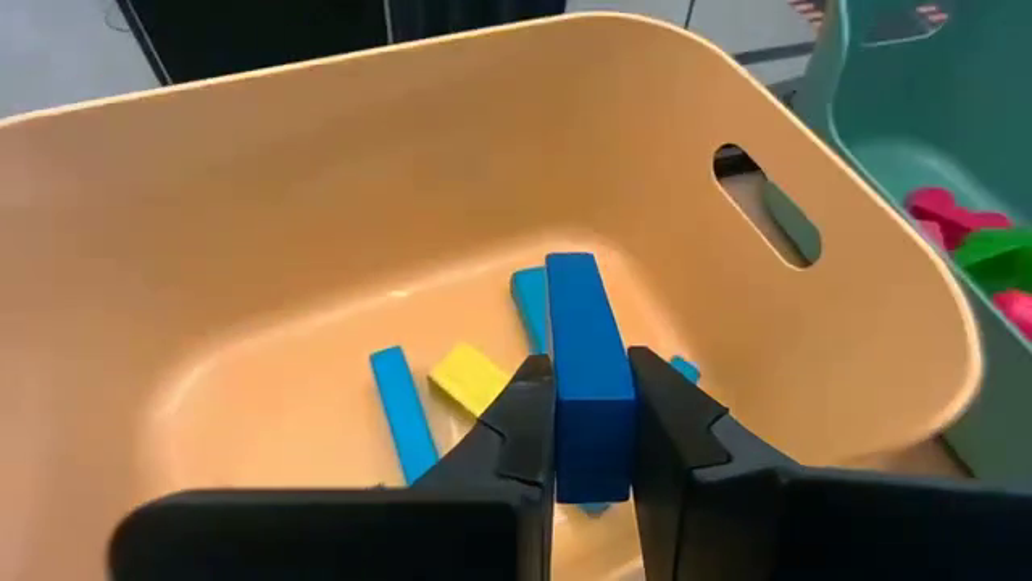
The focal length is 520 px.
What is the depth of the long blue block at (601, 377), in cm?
8.8
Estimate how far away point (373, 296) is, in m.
0.261
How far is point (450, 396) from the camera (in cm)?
23.1
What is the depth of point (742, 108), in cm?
19.6
